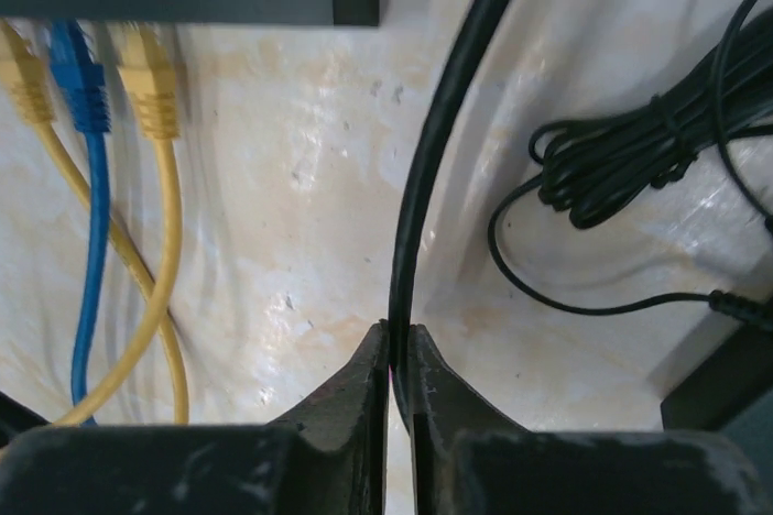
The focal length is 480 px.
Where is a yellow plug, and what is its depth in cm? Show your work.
Location: (145, 70)
Edge pixels: (127, 90), (175, 71)
Span in pixels = √((175 - 127)² + (90 - 71)²) = 52 px
True span ≈ 1.5 cm
Distance from the camera = focal length · true span / span in pixels = 480 · 1.5 / 52 = 13.8 cm
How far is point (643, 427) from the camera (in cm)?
15.0
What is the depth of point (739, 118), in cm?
9.6
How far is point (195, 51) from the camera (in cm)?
14.9
